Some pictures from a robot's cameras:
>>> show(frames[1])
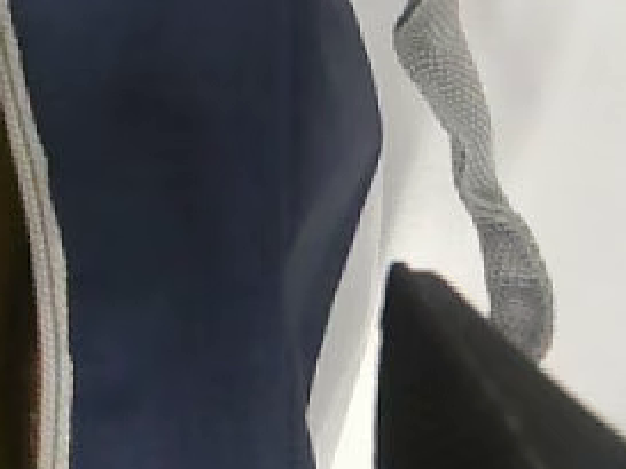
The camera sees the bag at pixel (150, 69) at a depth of fifteen centimetres.
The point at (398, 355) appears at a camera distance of eleven centimetres.
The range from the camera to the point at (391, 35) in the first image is thirty-seven centimetres.
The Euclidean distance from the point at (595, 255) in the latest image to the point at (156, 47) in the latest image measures twenty-five centimetres.
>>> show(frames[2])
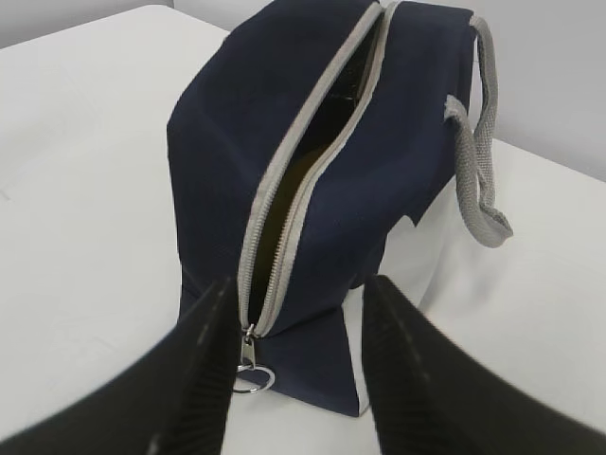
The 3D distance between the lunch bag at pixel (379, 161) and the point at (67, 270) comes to thirty centimetres.
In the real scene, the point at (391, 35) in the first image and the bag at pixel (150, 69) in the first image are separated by twenty-three centimetres, point to point.
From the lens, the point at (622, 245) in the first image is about thirty-seven centimetres away.
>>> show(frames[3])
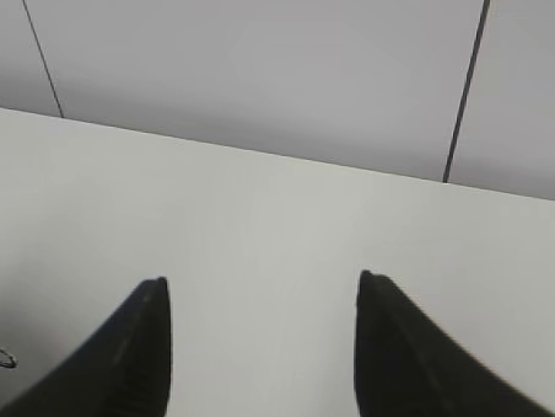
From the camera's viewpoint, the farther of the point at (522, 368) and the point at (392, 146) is the point at (392, 146).
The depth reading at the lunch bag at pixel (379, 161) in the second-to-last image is twenty-one centimetres.
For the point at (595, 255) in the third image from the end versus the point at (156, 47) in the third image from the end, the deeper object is the point at (595, 255) in the third image from the end.
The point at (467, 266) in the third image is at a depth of forty-six centimetres.
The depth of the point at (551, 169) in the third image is fifty centimetres.
